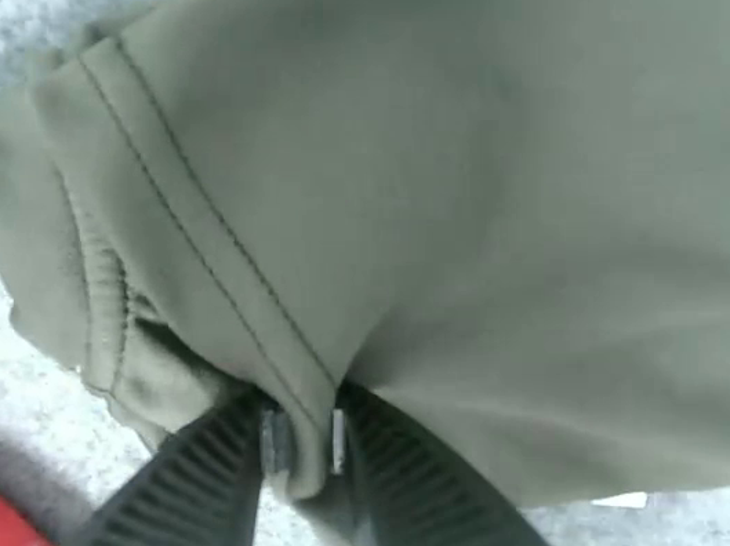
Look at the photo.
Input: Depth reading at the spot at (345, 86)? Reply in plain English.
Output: From the lens, the spot at (345, 86) is about 0.126 meters away.
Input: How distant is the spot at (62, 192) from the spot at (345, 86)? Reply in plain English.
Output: The distance from the spot at (345, 86) to the spot at (62, 192) is 0.061 meters.
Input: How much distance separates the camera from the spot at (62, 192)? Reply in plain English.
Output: In this image, the depth of the spot at (62, 192) is roughly 0.126 meters.
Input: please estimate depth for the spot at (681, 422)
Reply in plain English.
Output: By my estimate, the spot at (681, 422) is 0.167 meters from the camera.
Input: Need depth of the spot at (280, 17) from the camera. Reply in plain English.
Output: Seen from the camera, the spot at (280, 17) lies at a depth of 0.119 meters.
